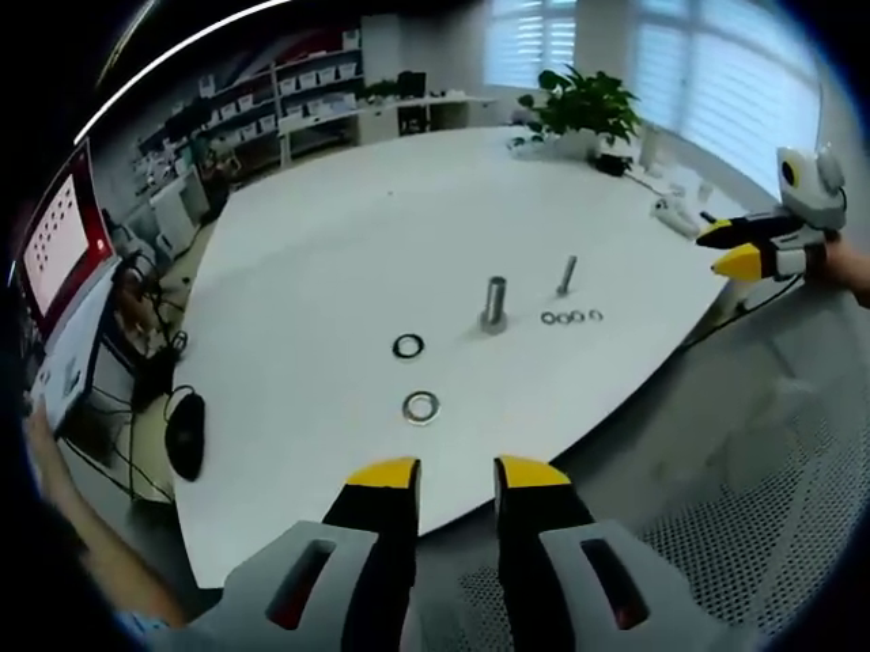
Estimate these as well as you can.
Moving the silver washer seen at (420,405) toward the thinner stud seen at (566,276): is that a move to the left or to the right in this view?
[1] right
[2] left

[1]

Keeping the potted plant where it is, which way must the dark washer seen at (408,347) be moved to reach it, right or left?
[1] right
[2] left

[1]

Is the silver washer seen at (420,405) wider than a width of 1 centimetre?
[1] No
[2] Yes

[2]

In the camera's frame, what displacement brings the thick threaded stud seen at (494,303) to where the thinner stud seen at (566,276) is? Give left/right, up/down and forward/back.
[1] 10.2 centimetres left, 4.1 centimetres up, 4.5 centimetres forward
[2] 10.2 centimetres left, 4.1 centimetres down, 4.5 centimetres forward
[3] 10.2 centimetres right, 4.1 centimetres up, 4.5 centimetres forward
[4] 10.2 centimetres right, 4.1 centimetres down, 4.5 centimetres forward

[3]

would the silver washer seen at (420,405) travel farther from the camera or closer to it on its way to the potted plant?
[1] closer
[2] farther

[2]

